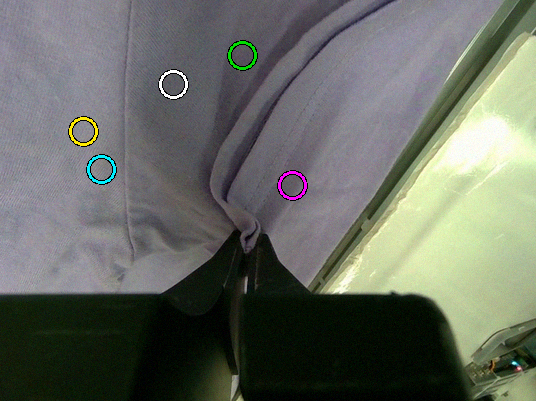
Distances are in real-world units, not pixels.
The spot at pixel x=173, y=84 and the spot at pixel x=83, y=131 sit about 3.4 cm from each other.
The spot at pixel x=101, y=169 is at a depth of 11.9 cm.
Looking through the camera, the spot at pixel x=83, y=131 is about 10.9 cm away.
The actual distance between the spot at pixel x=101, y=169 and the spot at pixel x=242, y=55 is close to 6.5 cm.
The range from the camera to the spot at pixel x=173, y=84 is 11.0 cm.
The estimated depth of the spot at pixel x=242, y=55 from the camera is 11.3 cm.
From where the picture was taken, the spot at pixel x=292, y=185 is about 15.8 cm away.
